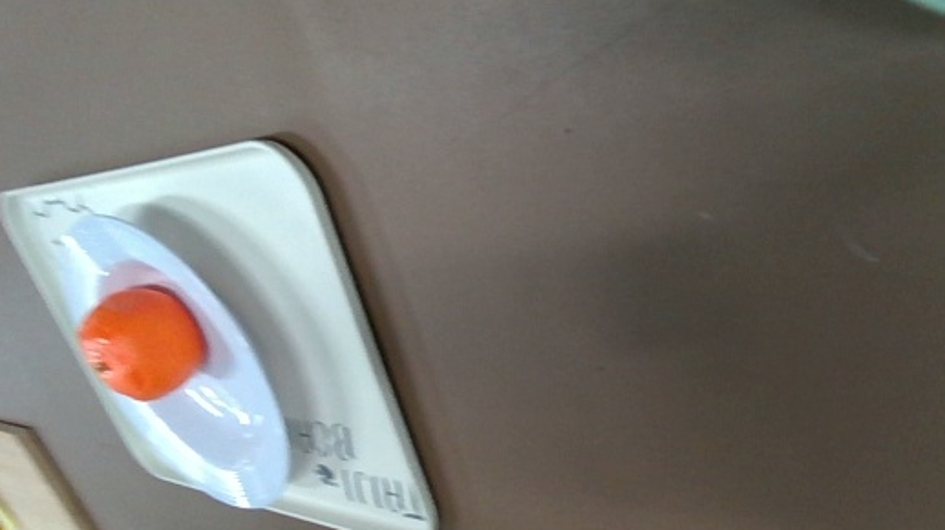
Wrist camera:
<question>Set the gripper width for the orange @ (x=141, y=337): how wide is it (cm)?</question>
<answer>Something like 7.3 centimeters.</answer>
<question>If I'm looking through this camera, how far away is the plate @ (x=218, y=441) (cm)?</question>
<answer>Its depth is about 55.5 centimeters.</answer>
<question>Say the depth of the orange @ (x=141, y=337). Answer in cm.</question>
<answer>Somewhere near 45.9 centimeters.</answer>
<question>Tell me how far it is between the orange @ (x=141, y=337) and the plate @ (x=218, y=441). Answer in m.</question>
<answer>0.124 meters or so.</answer>
